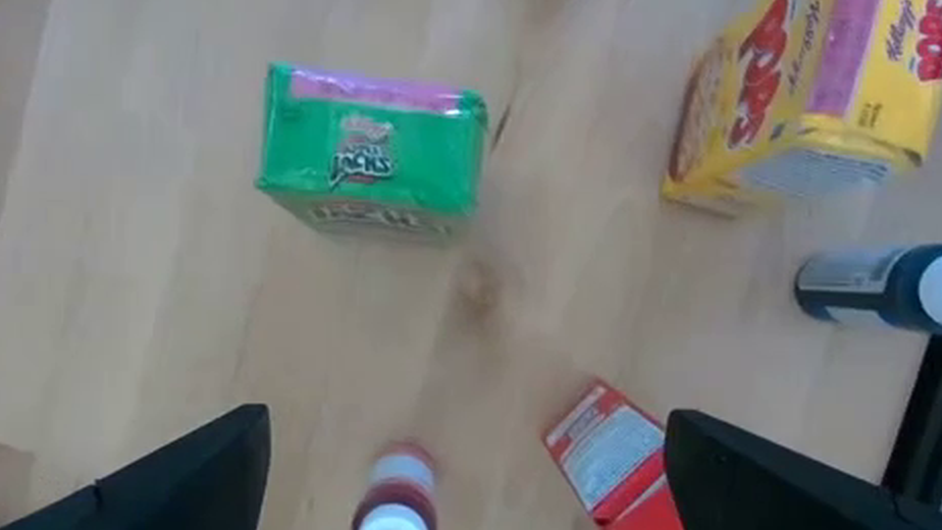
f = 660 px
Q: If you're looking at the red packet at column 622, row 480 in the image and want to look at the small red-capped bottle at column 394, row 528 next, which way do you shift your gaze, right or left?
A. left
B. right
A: A
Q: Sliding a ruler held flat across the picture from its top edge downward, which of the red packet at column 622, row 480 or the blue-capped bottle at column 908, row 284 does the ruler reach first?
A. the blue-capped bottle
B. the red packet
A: A
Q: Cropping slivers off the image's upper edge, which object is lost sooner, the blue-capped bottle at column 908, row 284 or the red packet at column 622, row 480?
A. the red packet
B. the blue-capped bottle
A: B
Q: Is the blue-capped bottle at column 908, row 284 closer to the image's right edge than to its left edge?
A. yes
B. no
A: A
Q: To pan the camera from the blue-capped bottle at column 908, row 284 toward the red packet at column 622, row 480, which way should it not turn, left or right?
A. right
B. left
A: A
